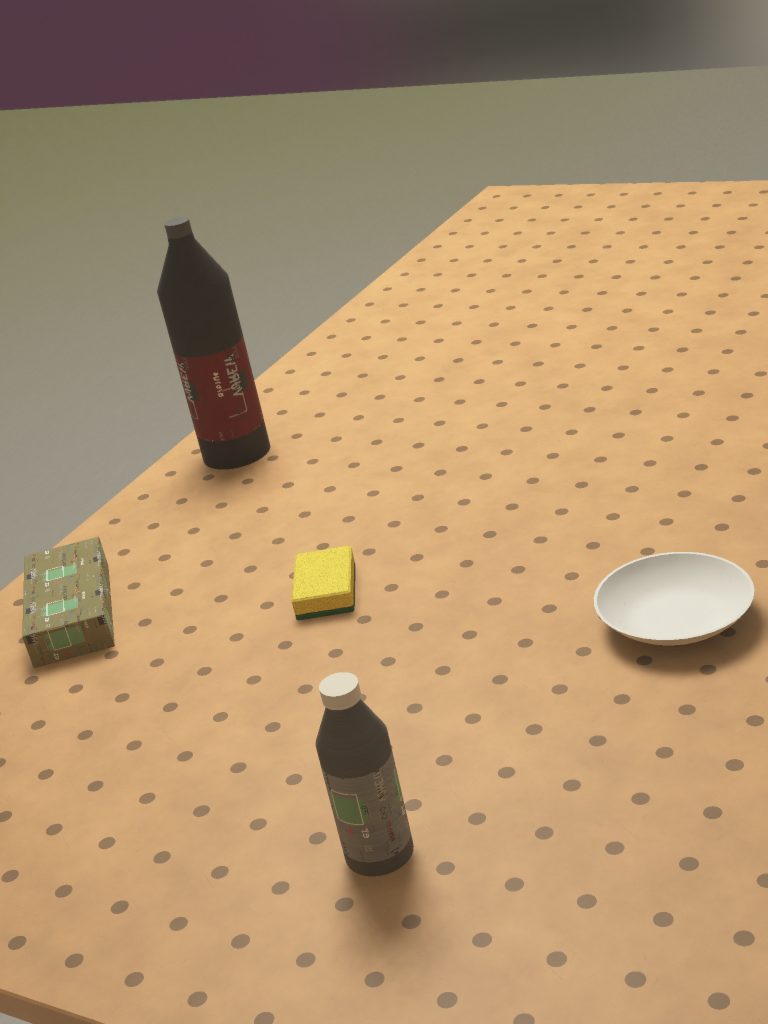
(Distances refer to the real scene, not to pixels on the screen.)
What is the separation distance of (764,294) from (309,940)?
1.24m

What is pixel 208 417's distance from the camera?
1.82 meters

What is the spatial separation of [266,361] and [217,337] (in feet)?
6.86

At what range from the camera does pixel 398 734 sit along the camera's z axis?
1.32 m

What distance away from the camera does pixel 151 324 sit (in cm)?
425.1

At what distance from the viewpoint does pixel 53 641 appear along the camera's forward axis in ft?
4.98

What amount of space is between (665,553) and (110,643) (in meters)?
0.57

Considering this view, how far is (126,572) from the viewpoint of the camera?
1.67 metres

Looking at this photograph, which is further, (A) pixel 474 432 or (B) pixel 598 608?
(A) pixel 474 432

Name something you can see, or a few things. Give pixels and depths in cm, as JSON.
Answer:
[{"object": "bottle", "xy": [361, 780], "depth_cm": 111.9}, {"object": "box", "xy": [67, 602], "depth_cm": 155.1}]

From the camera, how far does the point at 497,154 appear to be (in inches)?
200.60

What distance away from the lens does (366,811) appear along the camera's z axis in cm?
113.4

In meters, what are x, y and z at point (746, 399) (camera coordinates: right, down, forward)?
(0.432, -0.134, 1.758)

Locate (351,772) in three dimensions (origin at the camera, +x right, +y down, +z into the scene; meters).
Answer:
(-0.025, 0.197, 1.115)

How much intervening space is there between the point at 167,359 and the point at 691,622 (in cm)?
280.1

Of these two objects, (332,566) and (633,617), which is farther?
(332,566)

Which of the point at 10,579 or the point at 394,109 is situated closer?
the point at 10,579

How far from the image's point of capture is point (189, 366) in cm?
178.8
